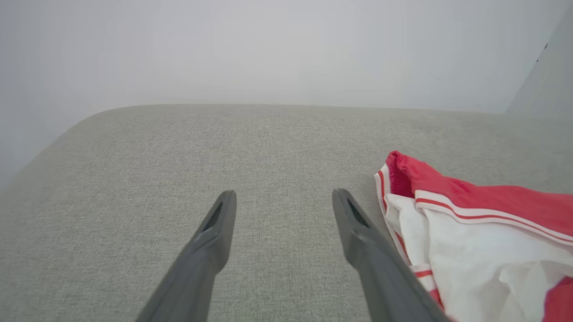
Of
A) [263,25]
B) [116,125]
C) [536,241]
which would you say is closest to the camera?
[536,241]

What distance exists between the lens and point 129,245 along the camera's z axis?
0.665 ft

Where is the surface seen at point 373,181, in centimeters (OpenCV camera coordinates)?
(9.6, 2.2, 27.0)

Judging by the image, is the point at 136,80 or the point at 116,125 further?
the point at 136,80

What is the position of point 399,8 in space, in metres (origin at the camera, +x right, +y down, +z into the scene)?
(0.243, -0.329, 0.515)

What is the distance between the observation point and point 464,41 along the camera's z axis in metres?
0.57

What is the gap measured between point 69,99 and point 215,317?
0.68 m

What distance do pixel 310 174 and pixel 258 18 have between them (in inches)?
15.74

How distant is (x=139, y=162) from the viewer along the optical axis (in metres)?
0.29

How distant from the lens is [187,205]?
237mm

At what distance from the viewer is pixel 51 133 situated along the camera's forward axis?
61.7cm

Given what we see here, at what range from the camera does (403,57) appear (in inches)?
22.92

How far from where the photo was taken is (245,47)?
1.769 ft

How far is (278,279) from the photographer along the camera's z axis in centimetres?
18.6

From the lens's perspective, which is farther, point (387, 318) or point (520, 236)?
point (520, 236)

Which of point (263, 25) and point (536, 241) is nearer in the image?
point (536, 241)

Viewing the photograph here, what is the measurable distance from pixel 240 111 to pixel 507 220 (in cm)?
36.5

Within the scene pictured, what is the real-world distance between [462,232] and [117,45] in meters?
0.67

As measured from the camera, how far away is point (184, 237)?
0.687 feet

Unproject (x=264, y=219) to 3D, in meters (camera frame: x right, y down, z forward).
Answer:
(-0.020, 0.054, 0.226)

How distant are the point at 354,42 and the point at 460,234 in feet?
1.63

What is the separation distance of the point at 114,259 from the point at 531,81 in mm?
993

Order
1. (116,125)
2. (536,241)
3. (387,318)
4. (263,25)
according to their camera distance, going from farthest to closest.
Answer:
(263,25)
(116,125)
(536,241)
(387,318)
